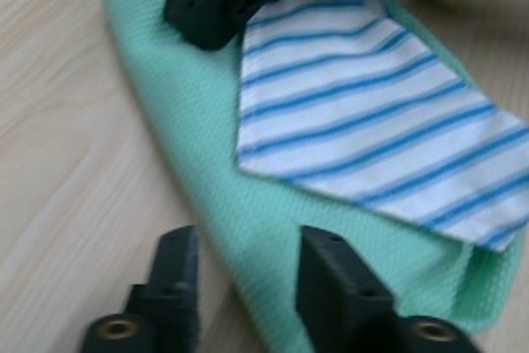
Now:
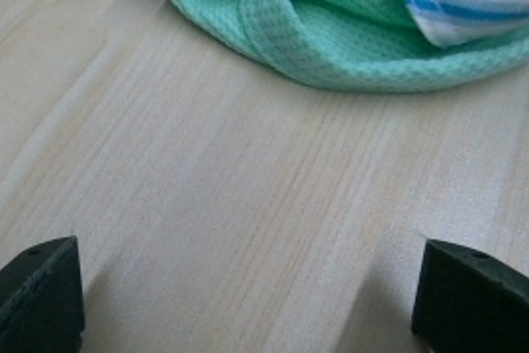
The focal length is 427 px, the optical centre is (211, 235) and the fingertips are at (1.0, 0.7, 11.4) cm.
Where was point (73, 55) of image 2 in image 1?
[60, 159]
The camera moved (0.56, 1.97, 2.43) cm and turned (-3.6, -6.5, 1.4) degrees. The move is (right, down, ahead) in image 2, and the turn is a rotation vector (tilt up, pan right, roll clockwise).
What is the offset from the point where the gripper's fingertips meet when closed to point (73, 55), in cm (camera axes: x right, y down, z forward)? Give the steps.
Match in image 1: (60, 159)
Lens distortion: small
With the camera's turn undone = (60, 159) rotated by (3.6, 6.5, -1.4) degrees = (109, 137)
Disparity in y = 137 - 55 = 82 px
Pixels from centre = 137 - 235 = -98 px
Depth = (focal length * move down - pixels from centre * move ahead) / disparity = (427 * 1.97 - (-98) * 2.43) / 82 = (841.19 - (-238.14)) / 82 = 1079.33 / 82 = 13.2 cm
Right of the camera = (x - centre x) * depth / focal length = (73 - 211) * 13.2 / 427 = -4.3 cm
Down from the camera = (y - centre y) * depth / focal length = (55 - 235) * 13.2 / 427 = -5.6 cm
Offset = (right, down, depth) - fingertips = (-4.3, -5.6, 13.2) - (1.0, 0.7, 11.4) = (-5.3, -6.3, 1.8) cm
Between the fingers? no
